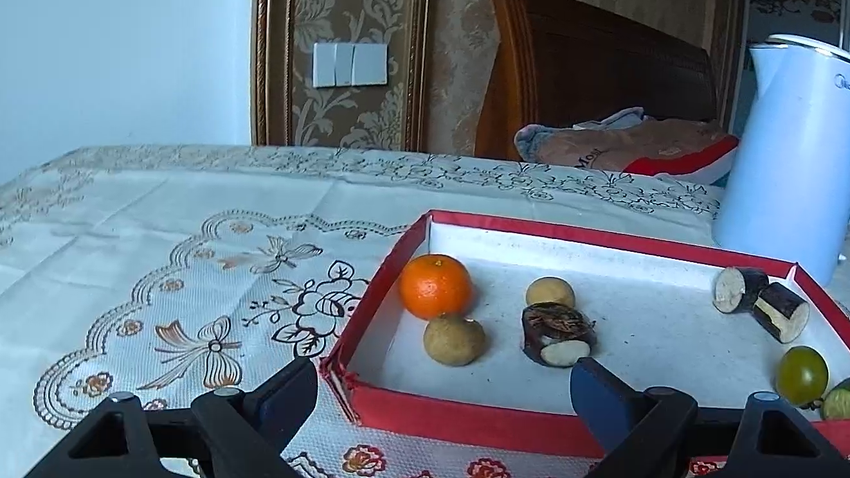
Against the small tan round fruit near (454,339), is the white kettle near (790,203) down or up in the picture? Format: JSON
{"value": "up"}

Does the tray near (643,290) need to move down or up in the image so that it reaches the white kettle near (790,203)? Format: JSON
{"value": "up"}

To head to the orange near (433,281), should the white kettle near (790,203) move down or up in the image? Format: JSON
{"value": "down"}

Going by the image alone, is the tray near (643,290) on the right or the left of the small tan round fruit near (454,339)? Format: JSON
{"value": "right"}

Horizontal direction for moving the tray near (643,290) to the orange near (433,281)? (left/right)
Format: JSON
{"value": "left"}

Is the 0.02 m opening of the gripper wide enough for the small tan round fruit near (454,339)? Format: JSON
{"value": false}

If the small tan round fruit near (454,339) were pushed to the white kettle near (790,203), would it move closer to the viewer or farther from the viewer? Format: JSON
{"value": "farther"}

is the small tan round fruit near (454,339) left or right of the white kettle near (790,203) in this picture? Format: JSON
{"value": "left"}

